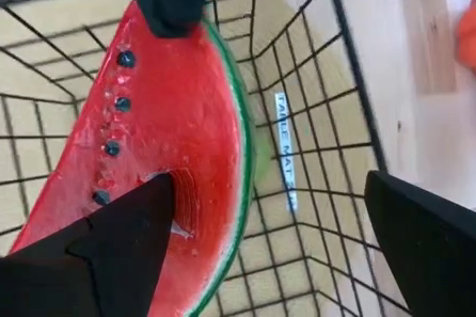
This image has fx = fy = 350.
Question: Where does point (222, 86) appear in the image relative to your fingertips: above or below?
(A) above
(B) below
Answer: (A) above

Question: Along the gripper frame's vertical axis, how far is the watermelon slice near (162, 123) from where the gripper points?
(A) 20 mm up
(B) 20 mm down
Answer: (A) 20 mm up

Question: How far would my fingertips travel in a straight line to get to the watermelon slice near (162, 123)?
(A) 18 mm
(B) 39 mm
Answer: (B) 39 mm

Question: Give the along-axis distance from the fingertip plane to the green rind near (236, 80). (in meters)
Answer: 0.005 m

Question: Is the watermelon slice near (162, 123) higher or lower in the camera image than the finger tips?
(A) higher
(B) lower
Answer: (A) higher

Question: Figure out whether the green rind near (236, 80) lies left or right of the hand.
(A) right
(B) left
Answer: (B) left

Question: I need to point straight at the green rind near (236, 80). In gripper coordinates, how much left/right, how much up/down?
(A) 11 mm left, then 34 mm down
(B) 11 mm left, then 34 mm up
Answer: (B) 11 mm left, then 34 mm up

